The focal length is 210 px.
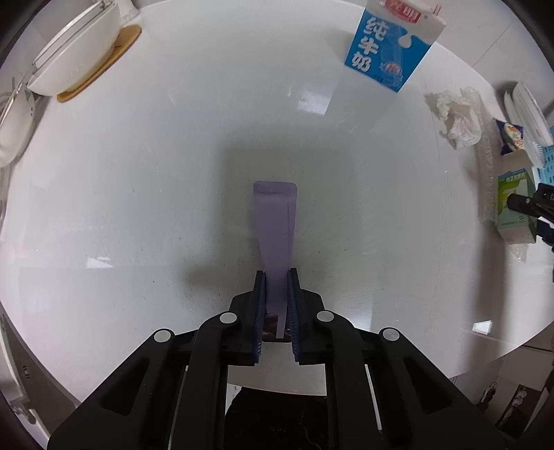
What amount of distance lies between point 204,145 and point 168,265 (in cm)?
9.2

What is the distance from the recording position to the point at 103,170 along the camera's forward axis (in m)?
0.143

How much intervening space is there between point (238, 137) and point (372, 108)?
0.122m

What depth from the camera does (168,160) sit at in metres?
0.145

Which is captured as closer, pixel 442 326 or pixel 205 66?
pixel 442 326

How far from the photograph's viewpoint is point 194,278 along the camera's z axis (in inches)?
5.31

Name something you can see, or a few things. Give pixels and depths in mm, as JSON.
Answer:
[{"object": "white round tabletop", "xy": [139, 208], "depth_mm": 140}, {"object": "flat lilac sachet", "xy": [275, 222], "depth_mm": 127}]

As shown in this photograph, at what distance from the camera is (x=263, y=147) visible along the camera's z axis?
0.148m

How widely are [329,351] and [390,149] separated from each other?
160mm

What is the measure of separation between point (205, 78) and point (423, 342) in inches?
12.13

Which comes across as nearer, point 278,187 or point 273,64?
point 278,187

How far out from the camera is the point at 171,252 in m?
0.137

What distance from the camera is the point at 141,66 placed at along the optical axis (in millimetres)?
161

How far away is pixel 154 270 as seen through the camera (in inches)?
5.30

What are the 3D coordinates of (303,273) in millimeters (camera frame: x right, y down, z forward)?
(19, 30, 137)

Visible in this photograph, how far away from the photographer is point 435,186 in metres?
0.149

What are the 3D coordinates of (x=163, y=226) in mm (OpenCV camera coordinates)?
(-80, -1, 139)
